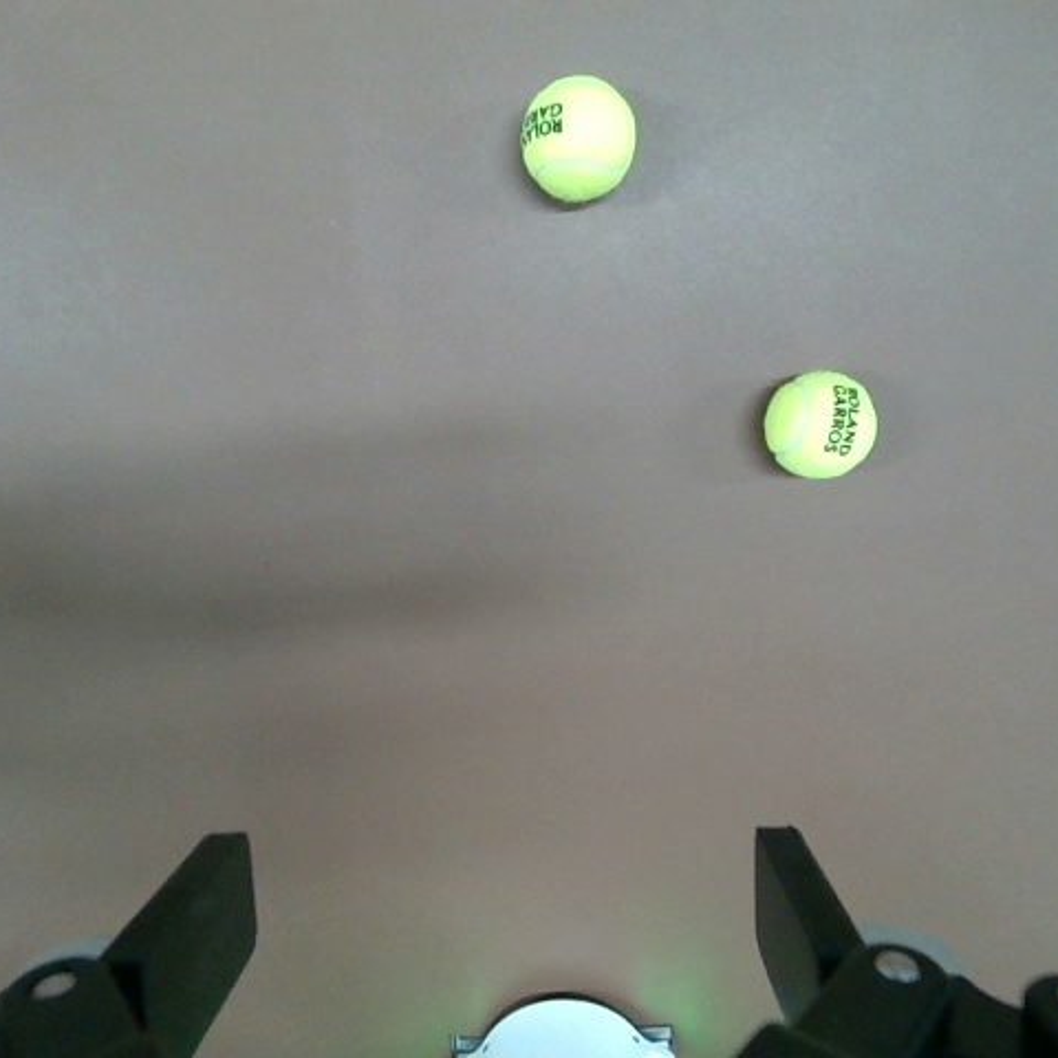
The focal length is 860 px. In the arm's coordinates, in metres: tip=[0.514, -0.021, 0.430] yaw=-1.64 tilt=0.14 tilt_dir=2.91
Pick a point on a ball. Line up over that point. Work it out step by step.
Ball: pixel (578, 131)
Where the gripper would land: (552, 459)
Error right in the image ≈ 0.017 m
Error up in the image ≈ 0.197 m
Image right, in the arm's axes = (cos(yaw), sin(yaw)) = (cos(-1.64), sin(-1.64)) = (-0.069, -0.998)
Image up, in the arm's axes = (-sin(yaw), cos(yaw)) = (0.998, -0.069)
Move = error right × image right + error up × image up = 0.017 × (-0.069, -0.998) + 0.197 × (0.998, -0.069) = (0.195, -0.031) m
Goal = tip + move = (0.514, -0.021) + (0.195, -0.031) = (0.709, -0.052) m
Length of the move = √(0.195² + (-0.031)²) = 0.197 m
Lined up already (within 0.02 m)? 0.197 ≥ 0.02, so no
